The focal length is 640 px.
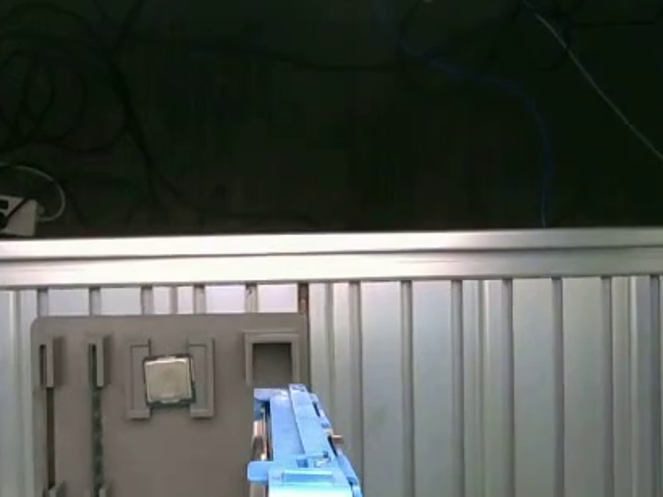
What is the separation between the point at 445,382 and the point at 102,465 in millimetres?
270

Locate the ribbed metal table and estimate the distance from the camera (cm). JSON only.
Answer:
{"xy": [540, 424], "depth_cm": 51.2}

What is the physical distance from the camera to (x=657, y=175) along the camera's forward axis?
1.44m

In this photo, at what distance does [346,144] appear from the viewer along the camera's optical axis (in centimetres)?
135.4

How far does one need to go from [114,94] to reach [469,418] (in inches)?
41.96

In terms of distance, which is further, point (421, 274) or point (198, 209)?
point (198, 209)

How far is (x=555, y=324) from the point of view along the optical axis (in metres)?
0.52

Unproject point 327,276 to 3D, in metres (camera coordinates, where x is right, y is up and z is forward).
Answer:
(-0.004, -0.021, 0.496)

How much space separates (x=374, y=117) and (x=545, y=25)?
1.357 ft

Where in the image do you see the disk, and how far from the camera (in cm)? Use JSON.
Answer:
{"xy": [306, 481], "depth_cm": 13.5}

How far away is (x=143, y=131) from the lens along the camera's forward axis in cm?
130.0

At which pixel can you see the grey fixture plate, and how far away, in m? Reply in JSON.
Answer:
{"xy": [97, 452], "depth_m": 0.449}

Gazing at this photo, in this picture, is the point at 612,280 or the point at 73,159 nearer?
the point at 612,280

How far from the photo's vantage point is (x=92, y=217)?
1278 millimetres

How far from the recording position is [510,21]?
1.41 metres

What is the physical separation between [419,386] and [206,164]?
0.92m

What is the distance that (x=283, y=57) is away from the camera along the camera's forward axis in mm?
1342

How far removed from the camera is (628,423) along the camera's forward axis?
1.709ft

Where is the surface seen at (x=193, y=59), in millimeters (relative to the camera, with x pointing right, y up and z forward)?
(-285, 389, 1318)

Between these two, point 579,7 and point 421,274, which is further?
point 579,7
